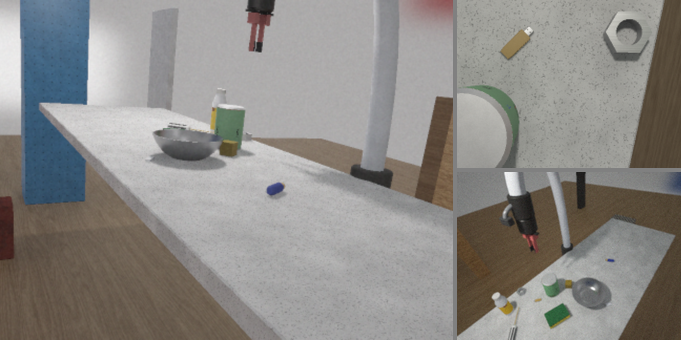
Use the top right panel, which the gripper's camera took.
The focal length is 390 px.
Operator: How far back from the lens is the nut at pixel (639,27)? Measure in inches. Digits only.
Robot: 15.4
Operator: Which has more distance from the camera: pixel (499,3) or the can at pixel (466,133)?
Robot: pixel (499,3)
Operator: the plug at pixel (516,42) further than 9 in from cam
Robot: Yes
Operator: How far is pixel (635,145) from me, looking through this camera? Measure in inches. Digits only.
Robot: 47.6
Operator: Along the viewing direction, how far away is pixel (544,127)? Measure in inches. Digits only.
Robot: 15.7
